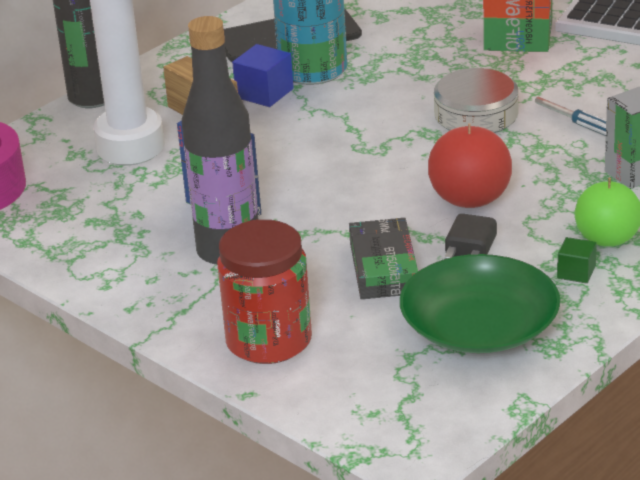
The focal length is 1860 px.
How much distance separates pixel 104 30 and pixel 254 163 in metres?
0.20

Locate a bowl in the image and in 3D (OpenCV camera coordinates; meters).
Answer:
(479, 302), at (0.139, 0.054, 1.623)

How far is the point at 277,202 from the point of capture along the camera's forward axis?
1.78 m

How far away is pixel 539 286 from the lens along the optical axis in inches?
63.49

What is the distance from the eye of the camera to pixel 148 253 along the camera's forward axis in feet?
5.65

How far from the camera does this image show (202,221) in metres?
1.68

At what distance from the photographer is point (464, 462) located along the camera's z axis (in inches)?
57.31

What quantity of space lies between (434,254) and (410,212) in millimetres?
74

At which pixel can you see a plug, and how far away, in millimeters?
(470, 235), 1677 millimeters

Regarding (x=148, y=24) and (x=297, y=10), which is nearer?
(x=297, y=10)

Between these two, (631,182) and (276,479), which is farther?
(276,479)

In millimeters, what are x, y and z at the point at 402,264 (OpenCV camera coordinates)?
(73, 22, 1642)

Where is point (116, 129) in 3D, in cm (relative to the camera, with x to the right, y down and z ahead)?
(-20.2, -10.9, 184.6)

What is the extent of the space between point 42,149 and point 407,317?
1.647 ft

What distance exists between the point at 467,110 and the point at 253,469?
2.975 feet

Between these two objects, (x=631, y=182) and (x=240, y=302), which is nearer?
(x=240, y=302)

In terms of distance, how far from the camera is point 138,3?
6.923 ft

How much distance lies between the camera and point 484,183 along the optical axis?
1713 millimetres

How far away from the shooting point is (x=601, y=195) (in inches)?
65.41
